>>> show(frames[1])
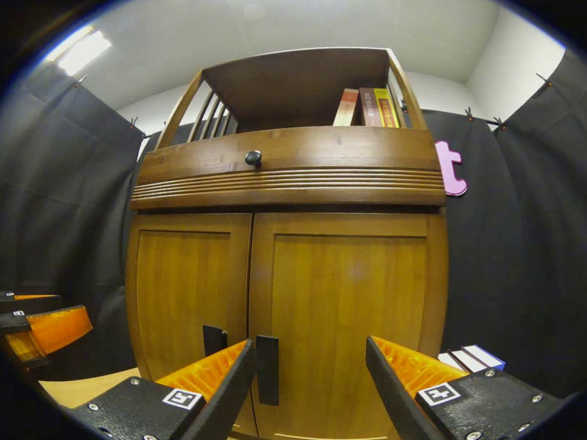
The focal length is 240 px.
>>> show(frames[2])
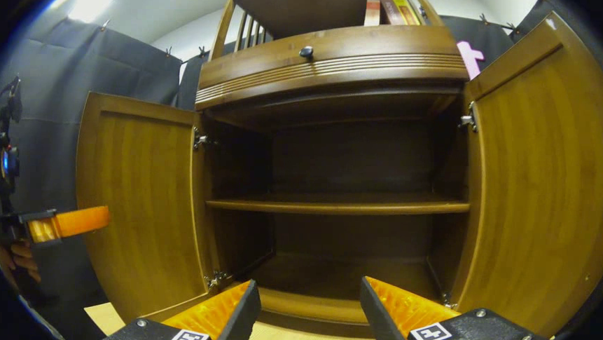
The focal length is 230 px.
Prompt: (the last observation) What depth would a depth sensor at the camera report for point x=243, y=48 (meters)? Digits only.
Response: 0.731

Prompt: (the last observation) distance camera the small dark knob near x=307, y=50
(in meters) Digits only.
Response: 0.374

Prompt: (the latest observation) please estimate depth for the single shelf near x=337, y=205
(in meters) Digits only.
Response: 0.402

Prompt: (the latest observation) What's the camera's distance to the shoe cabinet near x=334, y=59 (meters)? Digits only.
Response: 0.373

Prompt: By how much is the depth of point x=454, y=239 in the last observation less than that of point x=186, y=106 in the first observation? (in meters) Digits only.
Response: 0.191

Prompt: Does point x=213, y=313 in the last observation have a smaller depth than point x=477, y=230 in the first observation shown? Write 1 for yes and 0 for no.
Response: 1

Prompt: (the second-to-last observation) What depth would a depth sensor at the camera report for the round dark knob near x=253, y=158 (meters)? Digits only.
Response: 0.346

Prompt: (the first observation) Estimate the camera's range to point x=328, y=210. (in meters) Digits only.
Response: 0.331

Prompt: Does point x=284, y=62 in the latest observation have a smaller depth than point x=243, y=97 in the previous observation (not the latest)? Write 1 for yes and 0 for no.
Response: 1

